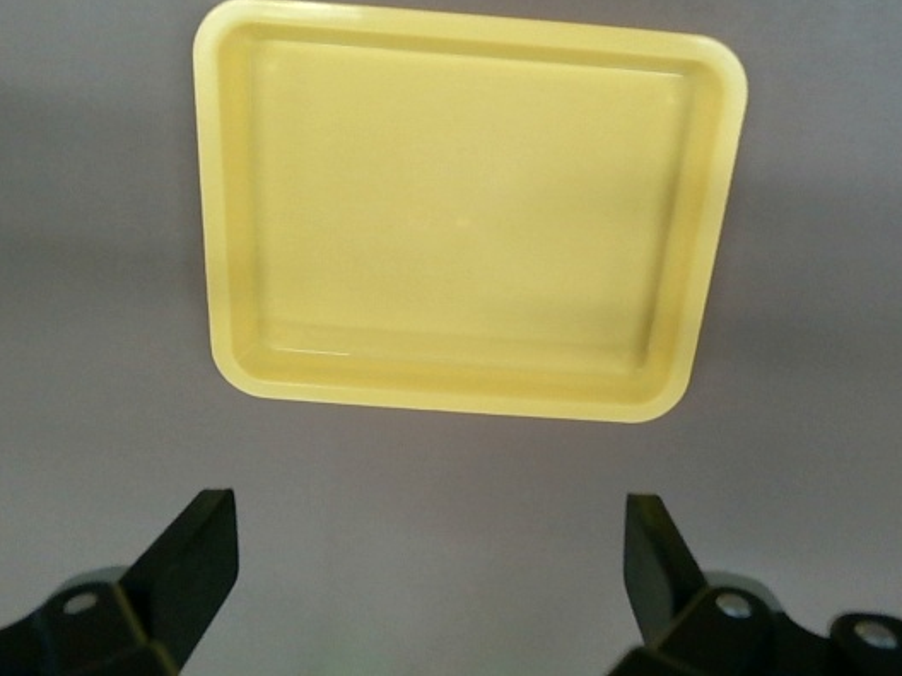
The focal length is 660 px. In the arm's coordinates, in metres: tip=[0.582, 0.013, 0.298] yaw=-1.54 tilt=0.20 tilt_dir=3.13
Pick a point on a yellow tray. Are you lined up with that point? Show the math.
Yellow tray: at (465, 210)
Where the gripper would land: (465, 220)
Offset right in the picture ≈ 0.000 m
Offset up in the picture ≈ 0.007 m
Picture right, in the arm's axes = (cos(yaw), sin(yaw)) = (cos(-1.54), sin(-1.54)) = (0.031, -1.000)
Picture up, in the arm's axes = (-sin(yaw), cos(yaw)) = (1.000, 0.031)
Move = offset right * picture right + offset up * picture up = 0.000 * (0.031, -1.000) + 0.007 * (1.000, 0.031) = (0.007, 0.000) m
Goal = tip + move = (0.582, 0.013) + (0.007, 0.000) = (0.589, 0.013) m
Distance to move = sqrt(0.007^2 + 0.000^2) = 0.007 m
Lined up (within 0.02 m)? 0.007 < 0.02, so yes
